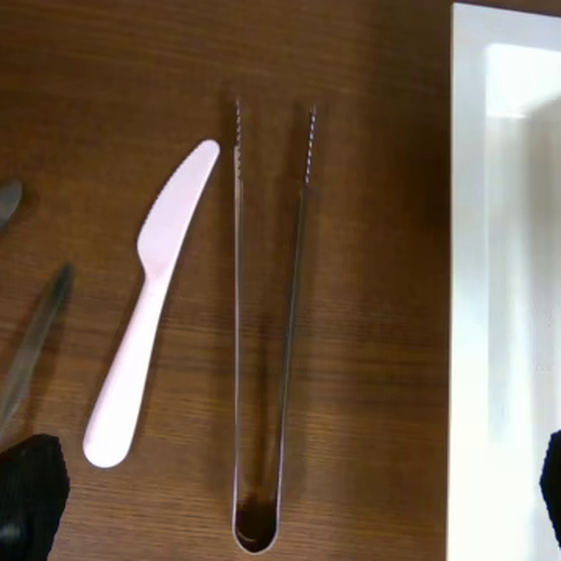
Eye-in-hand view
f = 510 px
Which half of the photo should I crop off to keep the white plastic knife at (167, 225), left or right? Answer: right
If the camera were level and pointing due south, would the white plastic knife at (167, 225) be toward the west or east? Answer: east
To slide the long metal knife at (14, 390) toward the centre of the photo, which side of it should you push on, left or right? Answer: left
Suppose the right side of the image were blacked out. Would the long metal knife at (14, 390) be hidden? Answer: no
